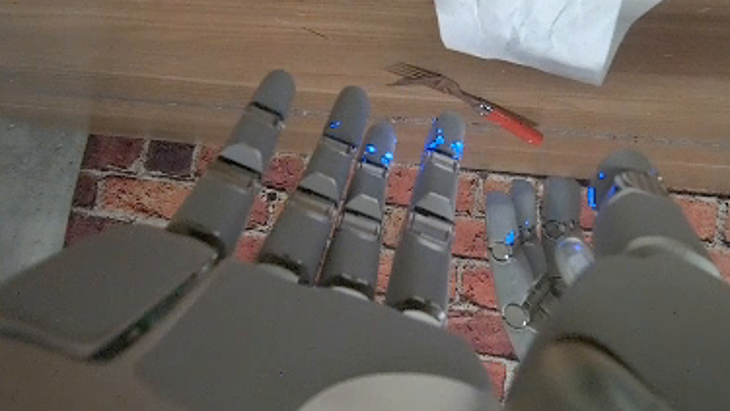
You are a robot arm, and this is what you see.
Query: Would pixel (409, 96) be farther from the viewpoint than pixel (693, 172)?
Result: No
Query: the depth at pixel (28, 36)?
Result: Pixel (28, 36) has a depth from the camera of 357 millimetres.
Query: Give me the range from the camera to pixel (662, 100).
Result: From the lens, pixel (662, 100) is about 332 millimetres away.
